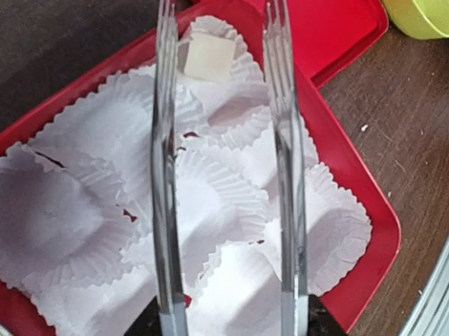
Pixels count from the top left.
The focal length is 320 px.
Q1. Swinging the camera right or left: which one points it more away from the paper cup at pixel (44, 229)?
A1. right

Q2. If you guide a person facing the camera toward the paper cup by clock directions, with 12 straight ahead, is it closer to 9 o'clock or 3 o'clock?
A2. 3 o'clock

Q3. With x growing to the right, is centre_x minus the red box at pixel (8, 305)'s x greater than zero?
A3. yes

